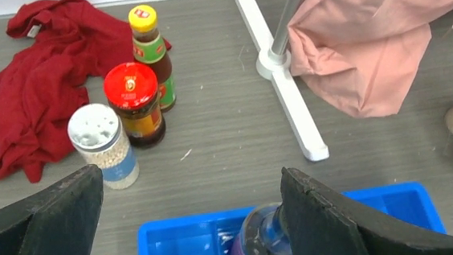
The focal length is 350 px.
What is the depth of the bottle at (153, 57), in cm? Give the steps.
Actual size ≈ 3.7 cm
Endpoints: (139, 62), (167, 54)
Size in pixels = √((167 - 139)² + (62 - 54)²) = 29 px
Depth = focal length × actual size / size in pixels = 350 × 3.7 / 29 = 44.7 cm
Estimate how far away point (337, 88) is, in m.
0.536
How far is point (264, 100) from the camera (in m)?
0.569
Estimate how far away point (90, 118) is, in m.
0.388
